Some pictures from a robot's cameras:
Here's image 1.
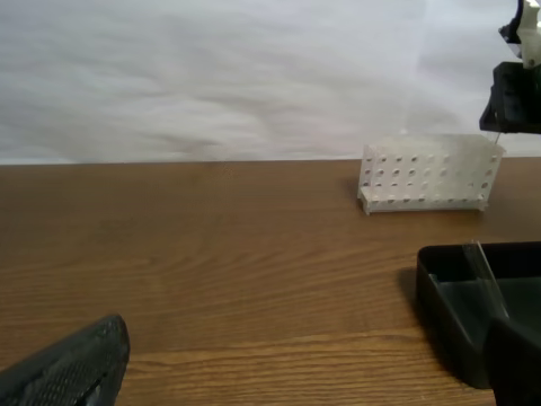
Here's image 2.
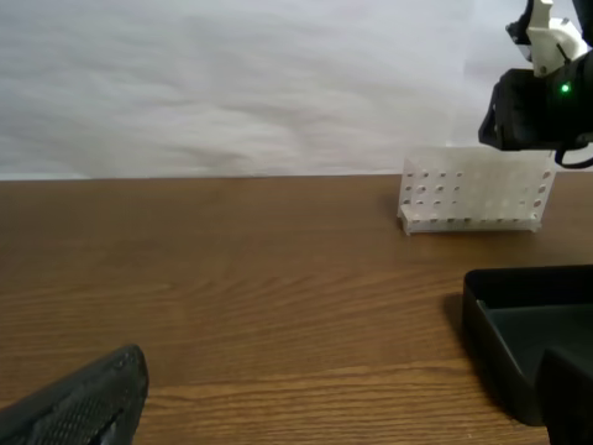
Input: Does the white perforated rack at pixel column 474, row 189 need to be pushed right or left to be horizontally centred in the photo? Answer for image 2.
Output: Left
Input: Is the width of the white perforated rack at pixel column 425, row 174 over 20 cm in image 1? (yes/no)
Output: No
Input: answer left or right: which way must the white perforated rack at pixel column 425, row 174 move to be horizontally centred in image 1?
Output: Left
